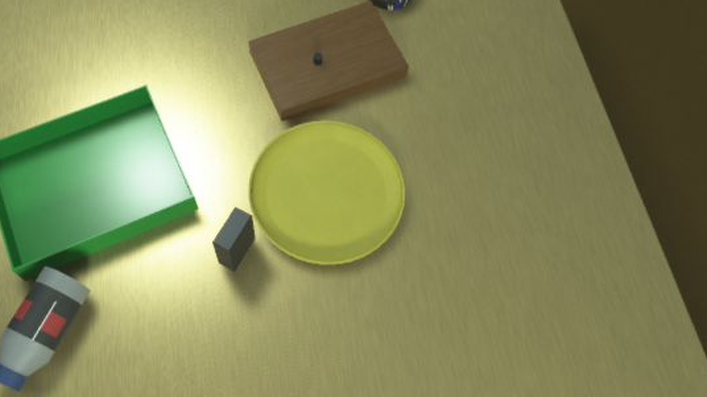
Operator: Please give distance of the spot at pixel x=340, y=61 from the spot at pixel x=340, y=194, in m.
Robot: 0.150 m
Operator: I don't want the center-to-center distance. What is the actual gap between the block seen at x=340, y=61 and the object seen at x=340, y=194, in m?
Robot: 0.017 m
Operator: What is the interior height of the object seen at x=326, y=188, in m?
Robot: 0.009 m
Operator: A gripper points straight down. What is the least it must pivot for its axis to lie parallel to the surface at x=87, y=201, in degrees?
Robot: 90°
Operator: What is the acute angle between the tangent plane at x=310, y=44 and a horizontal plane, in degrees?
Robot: 0°
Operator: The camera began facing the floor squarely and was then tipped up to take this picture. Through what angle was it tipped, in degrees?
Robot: 24°
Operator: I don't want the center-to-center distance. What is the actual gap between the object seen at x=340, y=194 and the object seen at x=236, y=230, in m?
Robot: 0.007 m
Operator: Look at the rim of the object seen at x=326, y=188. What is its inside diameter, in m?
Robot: 0.151 m
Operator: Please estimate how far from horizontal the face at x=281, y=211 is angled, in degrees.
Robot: 0°
